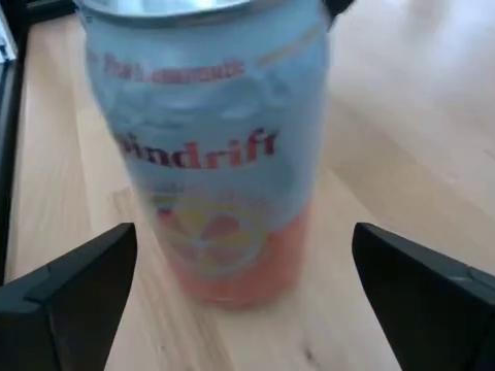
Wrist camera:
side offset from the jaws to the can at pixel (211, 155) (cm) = 1.1 to the left
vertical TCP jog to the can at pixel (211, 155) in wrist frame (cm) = 3.4 up
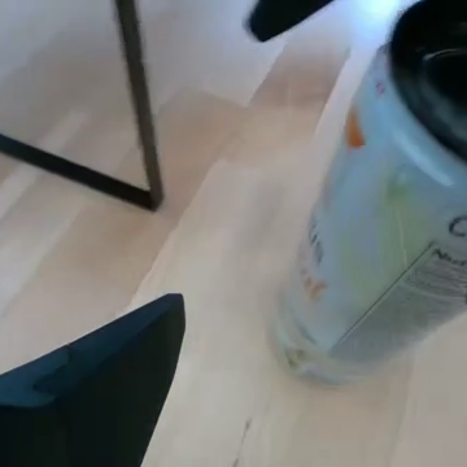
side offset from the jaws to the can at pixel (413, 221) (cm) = 2.0 to the right
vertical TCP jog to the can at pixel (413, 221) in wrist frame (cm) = 2.5 up
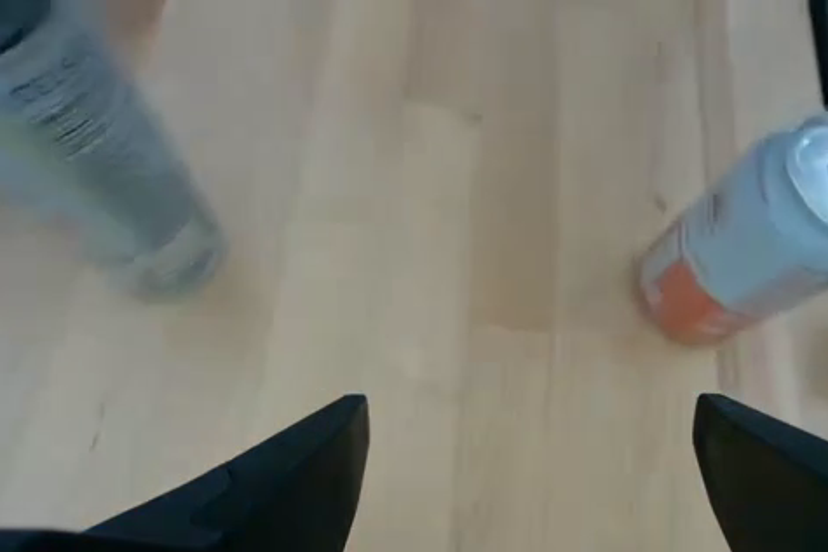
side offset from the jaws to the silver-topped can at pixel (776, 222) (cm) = 10.0 to the right
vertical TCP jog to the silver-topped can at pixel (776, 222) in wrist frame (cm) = 1.9 up
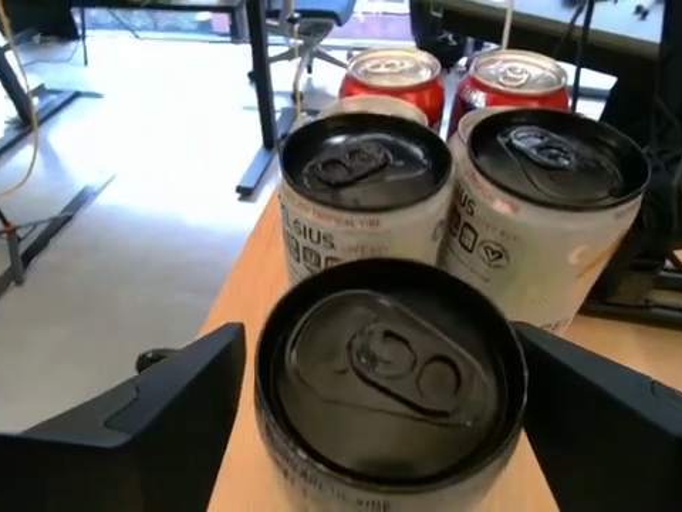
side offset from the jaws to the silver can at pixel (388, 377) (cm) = 0.2 to the right
